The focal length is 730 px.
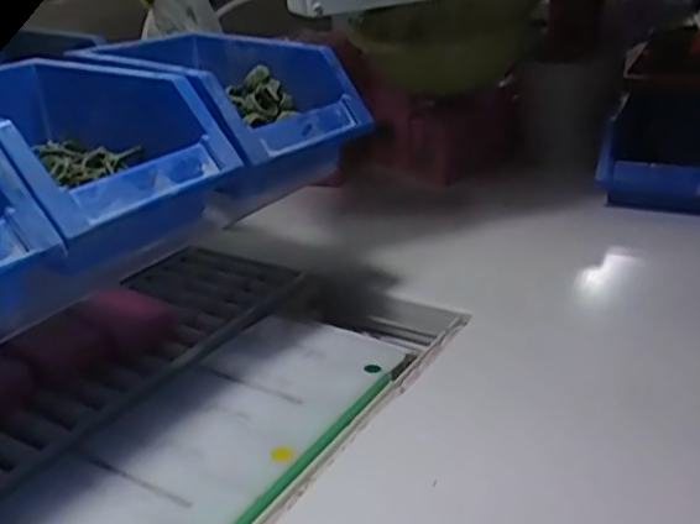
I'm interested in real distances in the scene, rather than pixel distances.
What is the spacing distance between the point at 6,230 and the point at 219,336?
21.6cm

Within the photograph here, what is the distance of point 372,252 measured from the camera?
650 millimetres

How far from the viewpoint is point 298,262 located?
0.630m

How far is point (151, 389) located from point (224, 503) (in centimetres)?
11.7

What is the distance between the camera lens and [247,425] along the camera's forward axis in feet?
1.375

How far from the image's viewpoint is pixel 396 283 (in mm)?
587

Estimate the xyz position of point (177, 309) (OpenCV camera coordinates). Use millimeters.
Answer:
(-130, 36, 554)

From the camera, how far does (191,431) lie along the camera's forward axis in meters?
0.414

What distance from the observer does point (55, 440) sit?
0.431m

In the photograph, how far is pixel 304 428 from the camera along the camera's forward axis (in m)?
0.410

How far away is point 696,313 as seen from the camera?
656 millimetres

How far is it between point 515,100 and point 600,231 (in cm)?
19.3

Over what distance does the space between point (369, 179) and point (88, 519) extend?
537mm

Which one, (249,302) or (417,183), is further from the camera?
(417,183)

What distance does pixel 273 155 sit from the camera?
0.443m

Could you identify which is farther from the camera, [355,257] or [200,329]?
[355,257]

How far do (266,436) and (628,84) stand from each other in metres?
0.615

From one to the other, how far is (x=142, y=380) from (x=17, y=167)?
18.8 cm

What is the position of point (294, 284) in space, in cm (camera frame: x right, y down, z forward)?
(-4.5, 1.9, 60.0)

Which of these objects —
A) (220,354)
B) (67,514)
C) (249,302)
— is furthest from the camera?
(249,302)

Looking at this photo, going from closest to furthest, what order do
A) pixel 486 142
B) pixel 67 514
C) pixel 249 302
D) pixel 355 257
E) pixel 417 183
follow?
pixel 67 514, pixel 249 302, pixel 355 257, pixel 417 183, pixel 486 142

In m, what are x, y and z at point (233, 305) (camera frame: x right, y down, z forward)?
(-0.089, 0.033, 0.557)

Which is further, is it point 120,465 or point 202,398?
point 202,398
